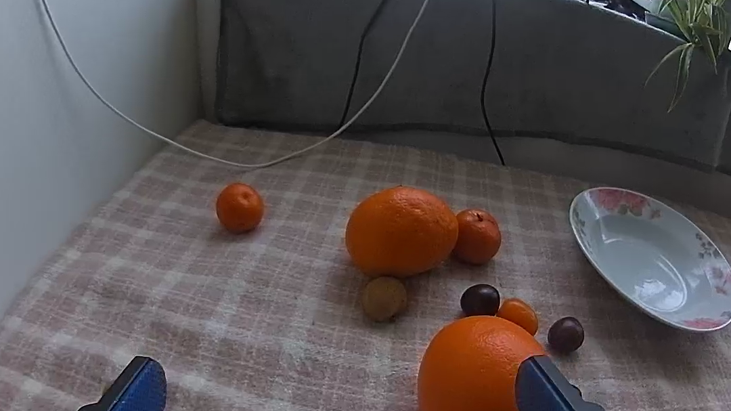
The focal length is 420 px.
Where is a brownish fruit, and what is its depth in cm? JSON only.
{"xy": [384, 298], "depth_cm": 24.7}
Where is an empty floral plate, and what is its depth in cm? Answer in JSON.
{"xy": [608, 222], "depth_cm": 32.3}
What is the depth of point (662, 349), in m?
0.229
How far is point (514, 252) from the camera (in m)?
0.311
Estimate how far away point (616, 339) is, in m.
0.242
